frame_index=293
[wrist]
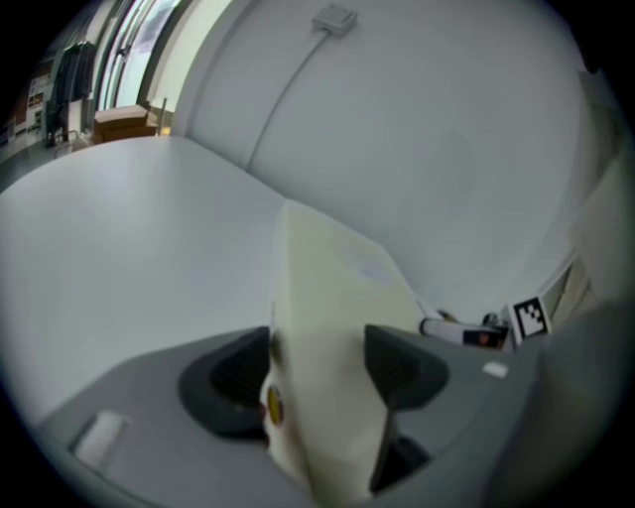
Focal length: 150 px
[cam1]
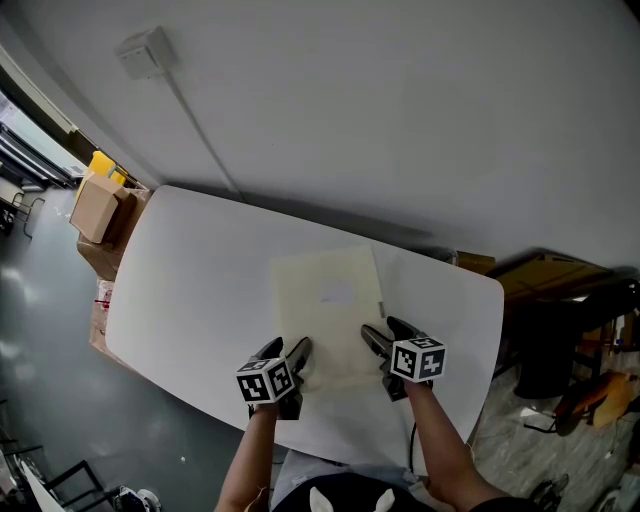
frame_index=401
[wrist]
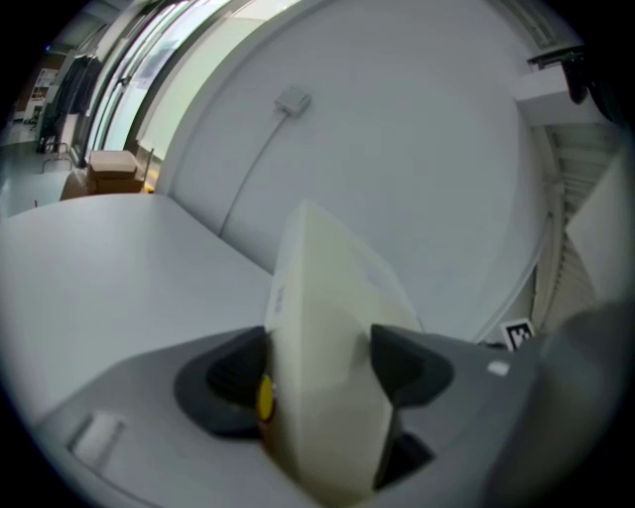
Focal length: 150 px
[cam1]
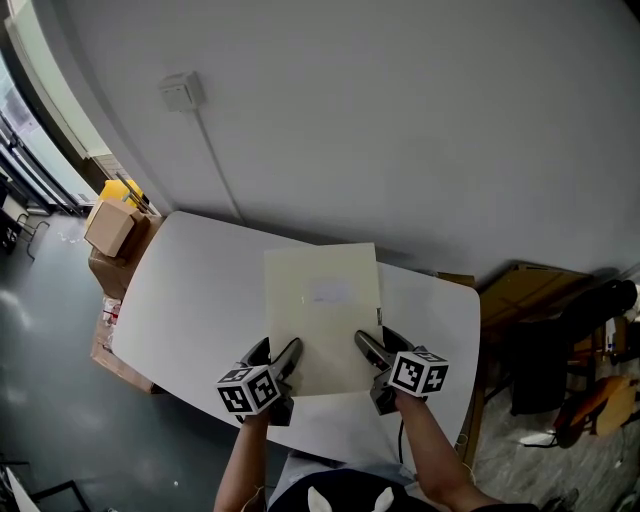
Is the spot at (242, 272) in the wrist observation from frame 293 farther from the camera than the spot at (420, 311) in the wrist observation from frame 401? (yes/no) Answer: No
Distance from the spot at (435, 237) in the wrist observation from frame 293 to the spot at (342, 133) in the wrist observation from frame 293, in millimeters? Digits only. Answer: 436
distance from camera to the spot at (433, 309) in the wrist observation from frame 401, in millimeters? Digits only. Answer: 644
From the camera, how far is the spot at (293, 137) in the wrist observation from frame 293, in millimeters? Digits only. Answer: 340
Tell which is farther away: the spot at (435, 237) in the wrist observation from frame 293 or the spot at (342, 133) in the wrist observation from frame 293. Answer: spot at (435, 237) in the wrist observation from frame 293
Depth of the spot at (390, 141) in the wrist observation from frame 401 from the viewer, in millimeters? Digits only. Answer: 395
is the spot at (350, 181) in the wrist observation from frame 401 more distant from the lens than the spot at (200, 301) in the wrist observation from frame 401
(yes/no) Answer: Yes
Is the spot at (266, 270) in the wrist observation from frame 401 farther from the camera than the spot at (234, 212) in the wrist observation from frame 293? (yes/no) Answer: Yes
